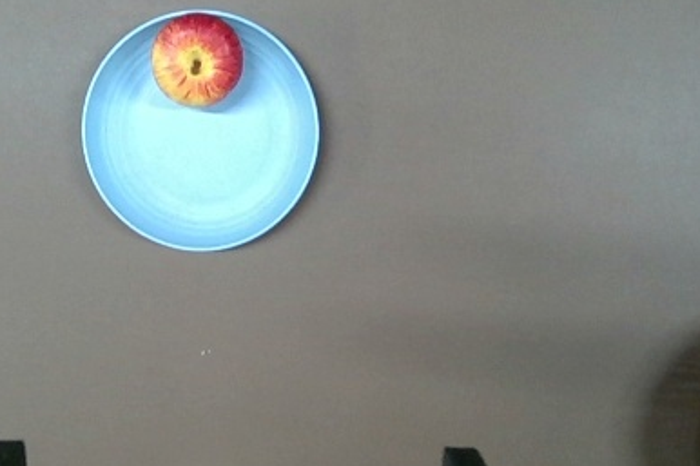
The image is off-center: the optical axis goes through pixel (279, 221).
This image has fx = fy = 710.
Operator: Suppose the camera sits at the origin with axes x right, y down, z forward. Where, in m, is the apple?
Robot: (-0.065, -0.135, 0.541)
